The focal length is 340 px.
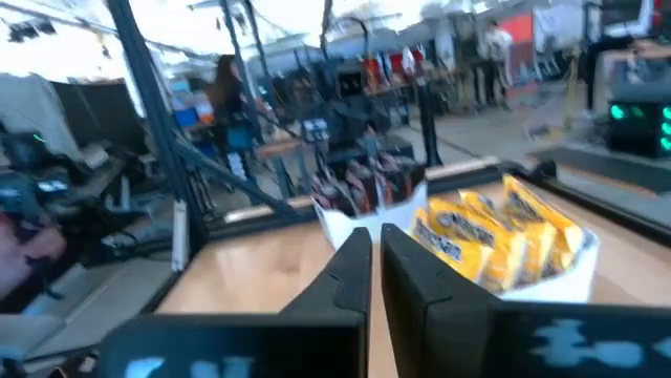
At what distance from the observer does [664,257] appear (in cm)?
40.2

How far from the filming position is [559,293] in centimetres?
34.2

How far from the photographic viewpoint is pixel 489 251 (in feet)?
1.067

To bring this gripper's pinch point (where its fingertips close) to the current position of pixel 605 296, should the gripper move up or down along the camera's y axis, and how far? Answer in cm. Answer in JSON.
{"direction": "down", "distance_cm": 9.9}

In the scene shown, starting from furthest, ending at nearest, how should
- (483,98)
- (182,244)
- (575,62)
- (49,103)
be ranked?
1. (483,98)
2. (575,62)
3. (49,103)
4. (182,244)

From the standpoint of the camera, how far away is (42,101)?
2.791m

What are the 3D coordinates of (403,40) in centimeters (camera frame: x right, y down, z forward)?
(83.3, -179.2, 413.5)

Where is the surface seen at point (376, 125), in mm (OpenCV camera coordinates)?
(65, -96, 528)

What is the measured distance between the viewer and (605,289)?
37.3 cm

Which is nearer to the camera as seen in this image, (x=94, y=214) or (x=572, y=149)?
(x=94, y=214)

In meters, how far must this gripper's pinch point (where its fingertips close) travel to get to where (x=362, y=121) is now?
0.427

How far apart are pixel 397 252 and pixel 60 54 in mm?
4349

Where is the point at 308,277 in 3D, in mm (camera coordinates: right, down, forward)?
(-41, 142, 534)

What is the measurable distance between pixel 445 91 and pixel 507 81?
2.621 ft

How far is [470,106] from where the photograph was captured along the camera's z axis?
461.2cm

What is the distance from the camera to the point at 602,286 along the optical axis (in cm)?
37.9

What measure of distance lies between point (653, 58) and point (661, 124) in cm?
69.1

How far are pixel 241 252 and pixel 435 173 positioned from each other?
0.502m

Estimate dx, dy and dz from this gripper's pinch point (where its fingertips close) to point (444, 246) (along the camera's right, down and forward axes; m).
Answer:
(0.099, 0.040, 0.231)

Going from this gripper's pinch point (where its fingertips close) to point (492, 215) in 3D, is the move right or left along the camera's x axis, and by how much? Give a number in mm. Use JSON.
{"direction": "right", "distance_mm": 161}

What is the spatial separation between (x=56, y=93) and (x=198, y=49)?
1.291 meters

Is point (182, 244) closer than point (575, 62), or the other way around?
point (182, 244)

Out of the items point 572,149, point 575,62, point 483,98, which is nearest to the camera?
point 572,149

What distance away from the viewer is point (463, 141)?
4.073 meters

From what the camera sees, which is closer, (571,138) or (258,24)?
(258,24)

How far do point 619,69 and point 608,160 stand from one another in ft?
3.391

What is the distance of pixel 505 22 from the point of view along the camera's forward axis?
13.684 feet
